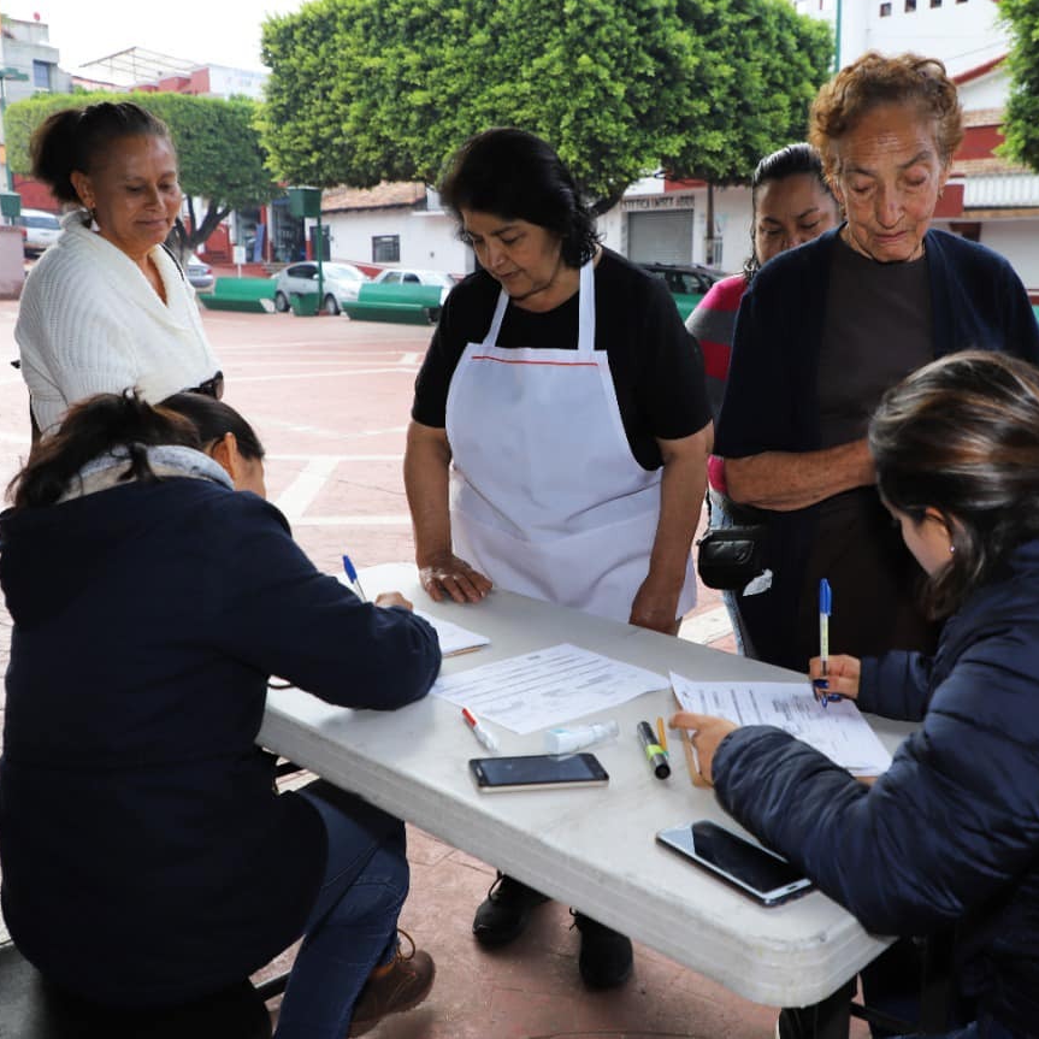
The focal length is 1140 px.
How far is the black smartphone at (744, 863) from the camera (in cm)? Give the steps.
Edge pixels: (678, 826), (798, 897)
True size parallel to the image plane ≈ 16.5 cm
Apparent size = √((798 - 678)² + (897 - 826)²) = 139 px
Distance = focal length × true size / apparent size = 1140 × 16.5 / 139 = 135.3 cm
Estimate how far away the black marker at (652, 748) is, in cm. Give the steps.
Edge pixels: (648, 721), (658, 779)
True size parallel to the image plane ≈ 8.3 cm
Apparent size = √((658 - 648)² + (779 - 721)²) = 59 px
Distance = focal length × true size / apparent size = 1140 × 8.3 / 59 = 160.4 cm
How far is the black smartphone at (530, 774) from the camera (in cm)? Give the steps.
Edge pixels: (471, 777), (604, 768)
True size parallel to the image plane ≈ 18.2 cm
Apparent size = √((604 - 471)² + (777 - 768)²) = 133 px
Distance = focal length × true size / apparent size = 1140 × 18.2 / 133 = 156.0 cm
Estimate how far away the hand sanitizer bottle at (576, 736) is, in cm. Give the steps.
Edge pixels: (543, 743), (618, 733)
True size parallel to the image plane ≈ 11.1 cm
Apparent size = √((618 - 543)² + (743 - 733)²) = 76 px
Distance = focal length × true size / apparent size = 1140 × 11.1 / 76 = 166.5 cm
